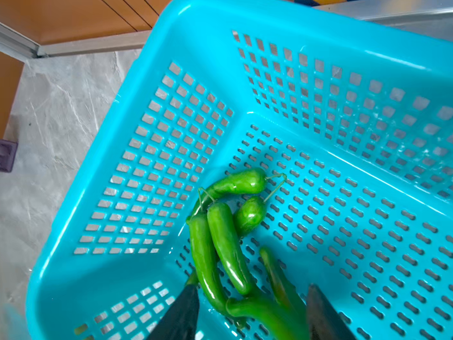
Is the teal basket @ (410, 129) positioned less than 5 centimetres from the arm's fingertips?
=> nope
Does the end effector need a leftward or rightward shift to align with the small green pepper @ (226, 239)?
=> left
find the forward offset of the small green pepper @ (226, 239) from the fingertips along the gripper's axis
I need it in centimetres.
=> 7.7
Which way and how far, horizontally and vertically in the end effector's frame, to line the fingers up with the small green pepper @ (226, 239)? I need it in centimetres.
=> 2.2 to the left, 3.9 down
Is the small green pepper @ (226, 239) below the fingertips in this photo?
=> nope
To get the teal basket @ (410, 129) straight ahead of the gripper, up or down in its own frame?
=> up
